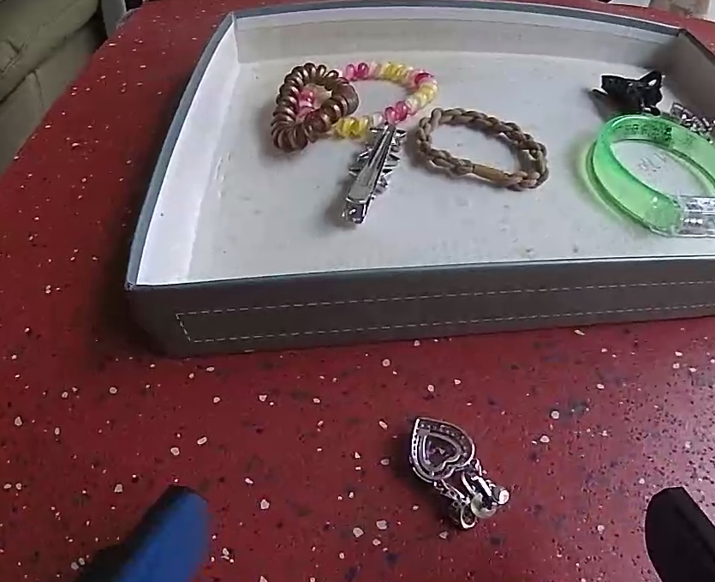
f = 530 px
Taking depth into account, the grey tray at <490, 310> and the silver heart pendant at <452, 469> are 49 millimetres apart.
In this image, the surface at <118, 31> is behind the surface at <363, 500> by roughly 228 millimetres.
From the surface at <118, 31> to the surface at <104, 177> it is 213 millimetres.
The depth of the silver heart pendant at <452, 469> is 138 millimetres.
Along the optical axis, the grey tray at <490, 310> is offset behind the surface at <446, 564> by 32 millimetres.
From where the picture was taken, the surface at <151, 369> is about 167 millimetres away.
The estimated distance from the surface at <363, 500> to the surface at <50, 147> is 264 millimetres.
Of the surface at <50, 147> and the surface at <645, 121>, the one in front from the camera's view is the surface at <645, 121>.
